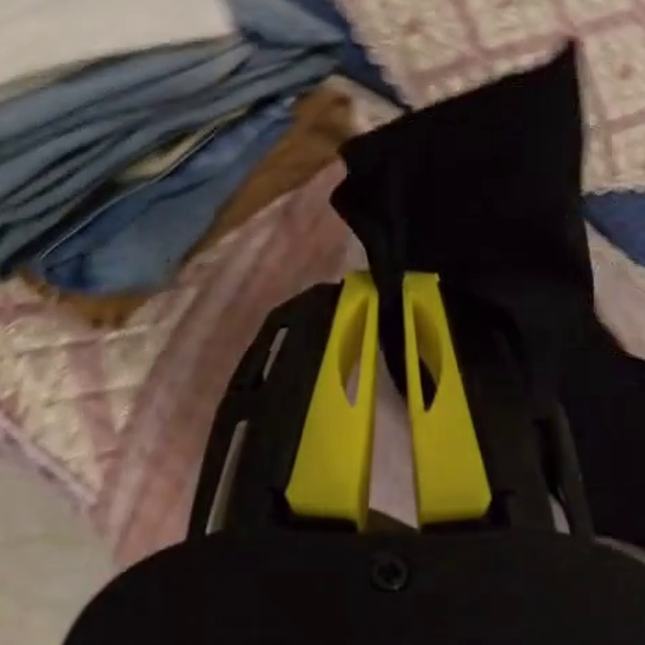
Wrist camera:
depth reading for point <303, 236> - 64.3 cm
point <87, 80> distance from point <122, 253> - 20.8 cm
depth reading for point <105, 449> - 43.7 cm
farther item, point <325, 53> vs point <122, 253> - point <325, 53>
closest to lens, point <87, 80> or point <305, 228> - point <87, 80>
point <604, 35> distance from lens - 66.9 cm
dist point <604, 35> to point <303, 236> - 98.8 cm
